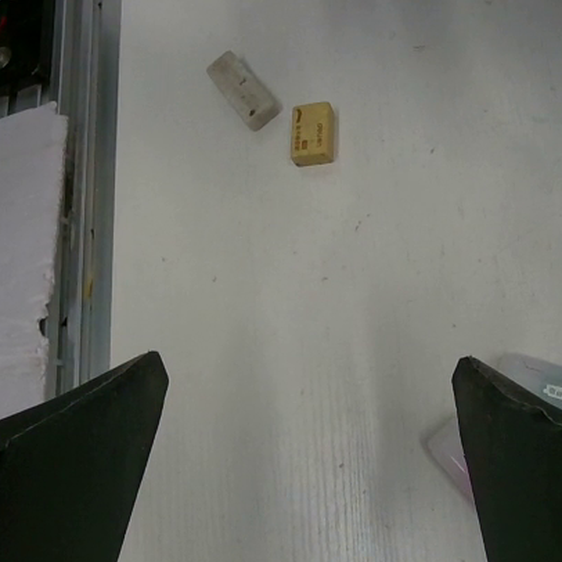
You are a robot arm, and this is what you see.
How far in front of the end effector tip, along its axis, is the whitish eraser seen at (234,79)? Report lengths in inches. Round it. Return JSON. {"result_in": 9}
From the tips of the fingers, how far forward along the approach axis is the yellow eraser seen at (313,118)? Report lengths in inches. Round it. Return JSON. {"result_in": 8}
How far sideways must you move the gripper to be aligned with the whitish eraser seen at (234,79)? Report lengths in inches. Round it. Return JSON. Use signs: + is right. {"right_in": -2}
